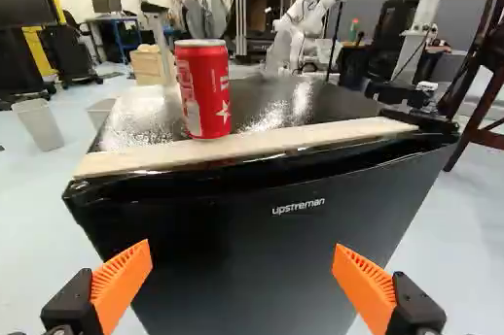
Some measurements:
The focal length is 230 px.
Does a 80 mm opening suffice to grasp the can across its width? Yes
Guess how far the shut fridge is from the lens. 441 mm
